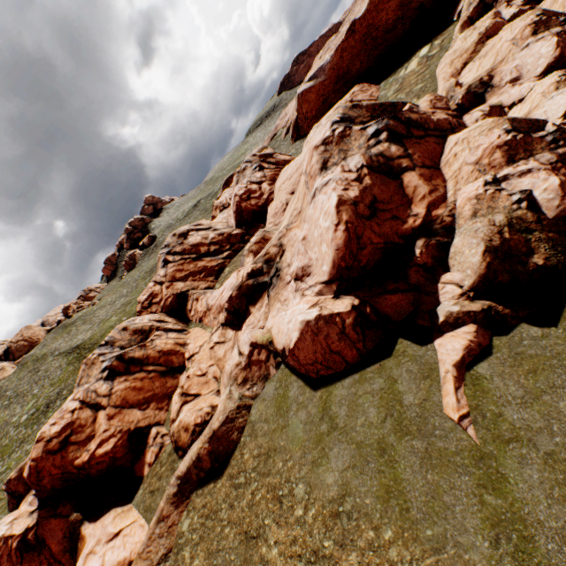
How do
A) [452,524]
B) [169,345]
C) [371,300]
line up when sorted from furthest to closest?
[169,345]
[371,300]
[452,524]

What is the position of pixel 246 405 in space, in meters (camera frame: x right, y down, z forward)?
(-2.19, 7.32, 16.92)

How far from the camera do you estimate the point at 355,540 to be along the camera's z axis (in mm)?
9555

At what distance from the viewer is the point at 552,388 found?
8.55 metres

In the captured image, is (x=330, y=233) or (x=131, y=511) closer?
(x=330, y=233)

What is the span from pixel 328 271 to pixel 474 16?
2840cm

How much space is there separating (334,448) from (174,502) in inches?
414

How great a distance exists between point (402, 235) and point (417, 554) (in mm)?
12022

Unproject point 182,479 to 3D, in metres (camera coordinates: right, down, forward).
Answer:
(-5.79, 11.35, 16.33)

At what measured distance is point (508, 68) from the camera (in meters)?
17.8

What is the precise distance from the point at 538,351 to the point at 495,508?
494cm

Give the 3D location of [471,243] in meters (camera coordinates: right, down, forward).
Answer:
(7.59, -1.58, 11.38)

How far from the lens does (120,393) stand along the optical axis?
22.7 m

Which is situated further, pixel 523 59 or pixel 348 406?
pixel 523 59

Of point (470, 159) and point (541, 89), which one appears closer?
point (470, 159)

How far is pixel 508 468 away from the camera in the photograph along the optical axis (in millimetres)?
8164

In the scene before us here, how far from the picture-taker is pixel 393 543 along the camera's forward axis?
8.85 meters

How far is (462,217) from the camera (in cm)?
1263

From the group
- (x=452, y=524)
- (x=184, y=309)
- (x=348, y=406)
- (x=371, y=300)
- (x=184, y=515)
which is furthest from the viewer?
(x=184, y=309)

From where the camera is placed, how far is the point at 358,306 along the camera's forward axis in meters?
13.9

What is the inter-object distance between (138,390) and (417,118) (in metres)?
28.1

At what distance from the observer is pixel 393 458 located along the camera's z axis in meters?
10.2

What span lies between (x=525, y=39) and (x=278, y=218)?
22.5 m
